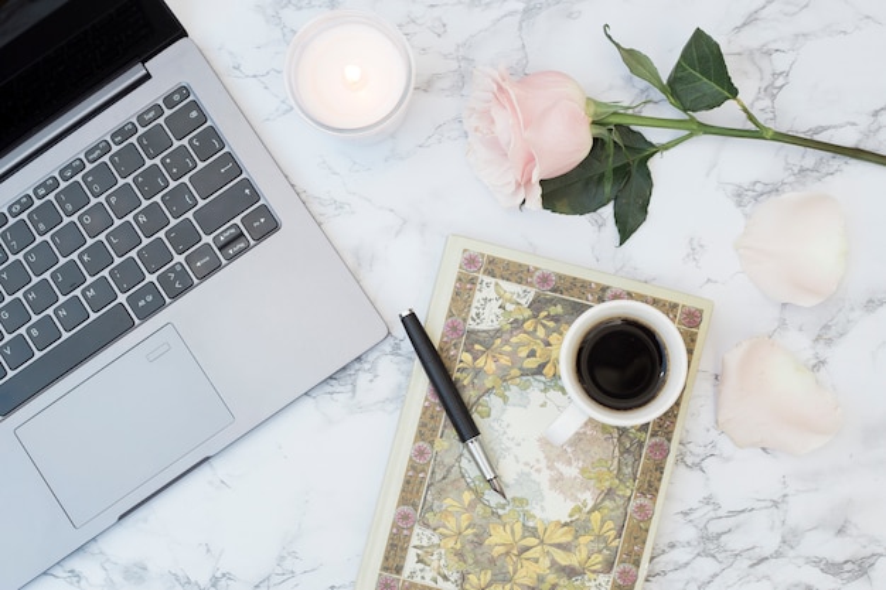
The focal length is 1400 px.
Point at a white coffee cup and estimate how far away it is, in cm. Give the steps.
Location: (622, 368)
Endpoints: (548, 439), (667, 317)
Size in the image = √((667 − 548)² + (439 − 317)²) = 170 px
Physical size ≈ 9.1 cm
Depth = focal length × physical size ÷ size in the image = 1400 × 9.1 ÷ 170 = 74.9 cm
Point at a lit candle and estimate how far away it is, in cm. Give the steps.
Location: (350, 74)
Endpoints: (296, 34), (404, 112)
Size in the image = √((404 − 296)² + (112 − 34)²) = 133 px
Physical size ≈ 7.4 cm
Depth = focal length × physical size ÷ size in the image = 1400 × 7.4 ÷ 133 = 77.9 cm
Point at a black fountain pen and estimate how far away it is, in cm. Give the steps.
Location: (450, 398)
Endpoints: (406, 311), (504, 498)
Size in the image = √((504 − 406)² + (498 − 311)²) = 211 px
Physical size ≈ 11.6 cm
Depth = focal length × physical size ÷ size in the image = 1400 × 11.6 ÷ 211 = 77.0 cm
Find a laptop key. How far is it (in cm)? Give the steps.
Location: (227, 205)
Endpoints: (200, 225), (254, 187)
Size in the image = √((254 − 200)² + (225 − 187)²) = 66 px
Physical size ≈ 3.6 cm
Depth = focal length × physical size ÷ size in the image = 1400 × 3.6 ÷ 66 = 76.4 cm
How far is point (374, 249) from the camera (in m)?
0.793
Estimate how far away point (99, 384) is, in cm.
77.3
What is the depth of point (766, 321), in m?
0.787
